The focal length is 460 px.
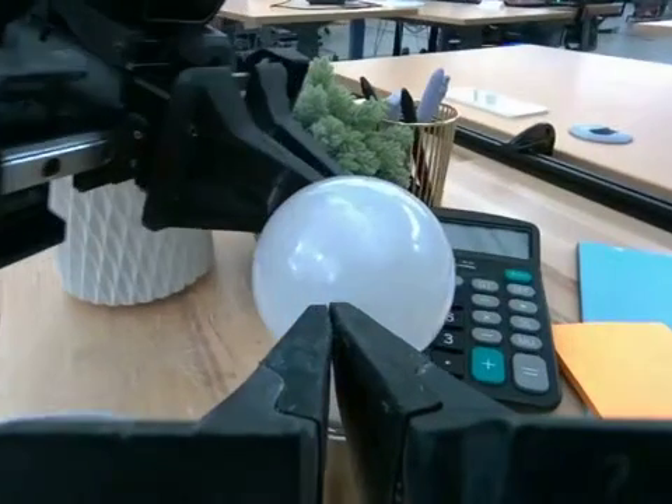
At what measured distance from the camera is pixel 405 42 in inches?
133.19

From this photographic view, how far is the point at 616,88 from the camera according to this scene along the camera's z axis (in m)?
0.880

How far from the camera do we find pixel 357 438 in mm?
88

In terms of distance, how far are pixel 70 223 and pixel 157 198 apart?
15.0 centimetres

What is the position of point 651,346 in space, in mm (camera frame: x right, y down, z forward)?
(182, 55, 281)

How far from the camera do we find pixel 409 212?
0.480 feet

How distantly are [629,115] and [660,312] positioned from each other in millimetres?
532

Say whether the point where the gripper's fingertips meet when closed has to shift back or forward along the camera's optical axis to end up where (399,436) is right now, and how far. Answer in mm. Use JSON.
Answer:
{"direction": "back", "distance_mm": 45}

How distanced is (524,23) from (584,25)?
0.482 meters

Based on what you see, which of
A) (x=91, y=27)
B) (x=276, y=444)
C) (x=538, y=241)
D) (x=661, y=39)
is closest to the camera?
(x=276, y=444)

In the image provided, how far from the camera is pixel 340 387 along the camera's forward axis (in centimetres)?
9.3

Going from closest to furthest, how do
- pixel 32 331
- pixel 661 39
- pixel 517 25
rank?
1. pixel 32 331
2. pixel 661 39
3. pixel 517 25

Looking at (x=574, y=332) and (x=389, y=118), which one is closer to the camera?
(x=574, y=332)

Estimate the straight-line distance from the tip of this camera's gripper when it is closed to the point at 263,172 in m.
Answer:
0.070

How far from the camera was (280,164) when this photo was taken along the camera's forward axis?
154mm

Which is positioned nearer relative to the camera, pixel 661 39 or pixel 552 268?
pixel 552 268

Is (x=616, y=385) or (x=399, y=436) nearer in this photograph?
(x=399, y=436)

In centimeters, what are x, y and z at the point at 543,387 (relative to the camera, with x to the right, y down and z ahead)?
(10.7, 7.0, 24.6)

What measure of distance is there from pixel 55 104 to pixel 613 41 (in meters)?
3.007

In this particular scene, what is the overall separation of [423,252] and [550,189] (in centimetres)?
41.5

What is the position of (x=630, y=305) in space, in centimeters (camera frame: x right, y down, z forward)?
(19.6, 3.6, 32.3)

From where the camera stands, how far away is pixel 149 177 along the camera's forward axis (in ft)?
0.497

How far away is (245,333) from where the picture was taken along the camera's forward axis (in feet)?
0.955

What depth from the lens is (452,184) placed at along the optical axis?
501 millimetres

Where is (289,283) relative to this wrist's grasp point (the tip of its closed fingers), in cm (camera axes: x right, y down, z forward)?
(-1.4, -0.9, 2.6)

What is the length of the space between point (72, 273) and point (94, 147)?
0.640 ft

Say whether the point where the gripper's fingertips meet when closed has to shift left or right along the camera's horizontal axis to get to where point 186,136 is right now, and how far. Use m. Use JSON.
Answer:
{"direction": "left", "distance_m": 0.047}
